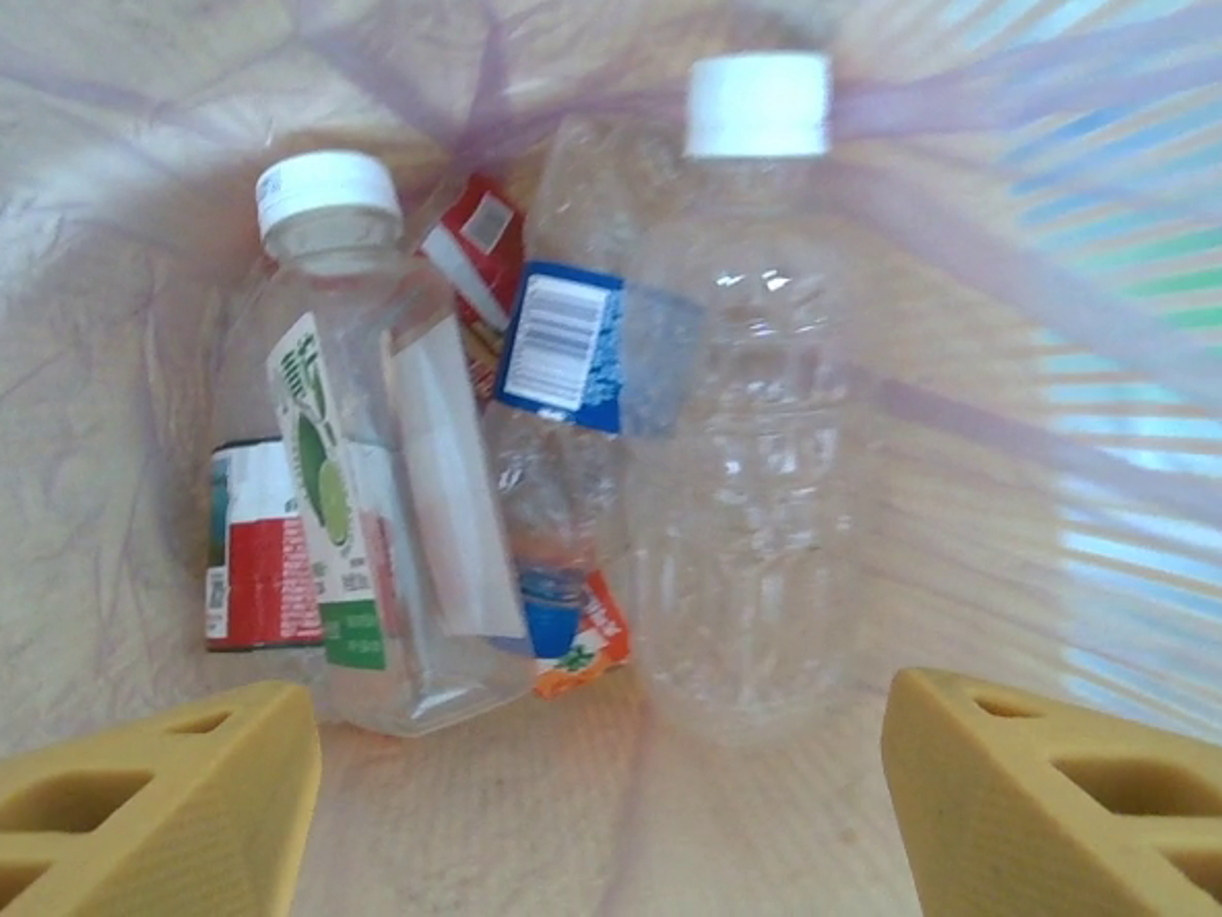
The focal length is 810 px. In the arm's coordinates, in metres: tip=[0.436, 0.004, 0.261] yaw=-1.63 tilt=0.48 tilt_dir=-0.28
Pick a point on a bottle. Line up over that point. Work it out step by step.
Bottle: pixel (426, 649)
Going straight down, the gripper lands at: (537, 541)
Offset right in the picture ≈ -0.030 m
Offset up in the picture ≈ -0.024 m
Picture right, in the arm's axes = (cos(yaw), sin(yaw)) = (cos(-1.63), sin(-1.63)) = (-0.059, -0.998)
Picture up, in the arm's axes = (-sin(yaw), cos(yaw)) = (0.998, -0.059)
Move = offset right * picture right + offset up * picture up = -0.030 * (-0.059, -0.998) + (-0.024) * (0.998, -0.059) = (-0.022, 0.031) m
Goal = tip + move = (0.436, 0.004) + (-0.022, 0.031) = (0.414, 0.035) m
Distance to move = sqrt((-0.022)^2 + 0.031^2) = 0.038 m
Lined up to begin with (within 0.02 m)? 0.038 >= 0.02, so no
